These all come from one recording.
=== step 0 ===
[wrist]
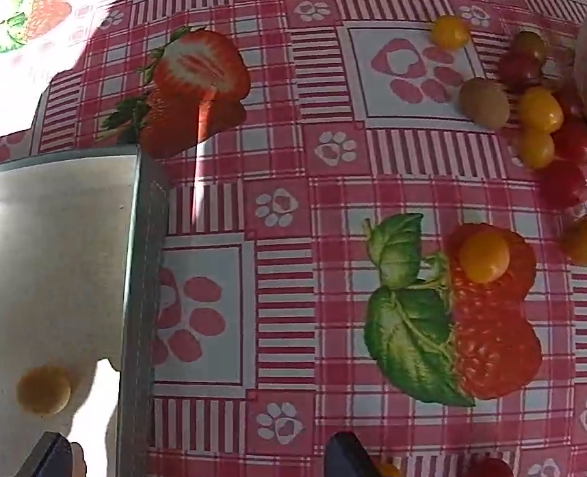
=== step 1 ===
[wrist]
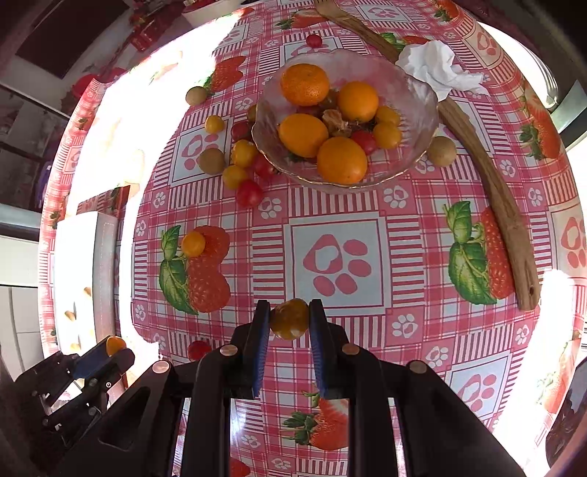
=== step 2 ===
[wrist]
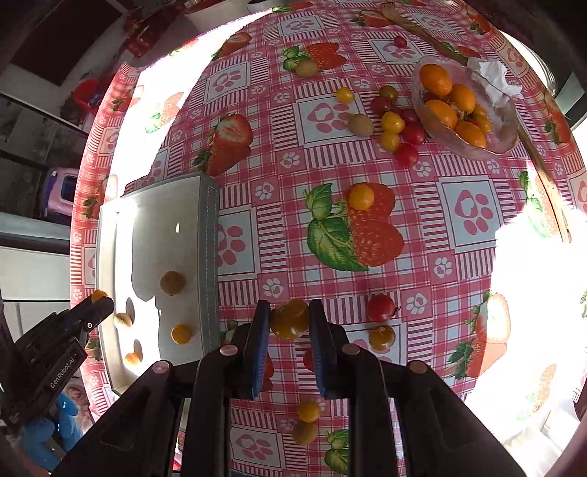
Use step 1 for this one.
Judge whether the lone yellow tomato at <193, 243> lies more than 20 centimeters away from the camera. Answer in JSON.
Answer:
{"value": false}
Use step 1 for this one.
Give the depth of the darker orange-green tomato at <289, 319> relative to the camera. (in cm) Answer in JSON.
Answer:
{"value_cm": 11.2}
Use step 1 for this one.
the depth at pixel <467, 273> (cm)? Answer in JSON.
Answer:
{"value_cm": 12.9}
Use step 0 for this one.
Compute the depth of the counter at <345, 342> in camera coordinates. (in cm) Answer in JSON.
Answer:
{"value_cm": 17.2}
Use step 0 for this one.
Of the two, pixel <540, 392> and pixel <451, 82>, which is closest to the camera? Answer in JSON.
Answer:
{"value": "pixel <540, 392>"}
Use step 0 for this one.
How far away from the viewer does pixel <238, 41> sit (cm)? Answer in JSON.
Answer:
{"value_cm": 21.8}
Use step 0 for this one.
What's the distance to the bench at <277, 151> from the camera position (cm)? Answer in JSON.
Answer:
{"value_cm": 19.7}
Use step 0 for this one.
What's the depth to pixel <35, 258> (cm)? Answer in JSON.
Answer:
{"value_cm": 19.2}
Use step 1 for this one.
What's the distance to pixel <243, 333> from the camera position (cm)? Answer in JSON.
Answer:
{"value_cm": 9.1}
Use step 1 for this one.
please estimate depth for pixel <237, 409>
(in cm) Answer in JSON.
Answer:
{"value_cm": 16.4}
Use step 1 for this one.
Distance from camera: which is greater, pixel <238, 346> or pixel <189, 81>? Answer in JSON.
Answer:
{"value": "pixel <189, 81>"}
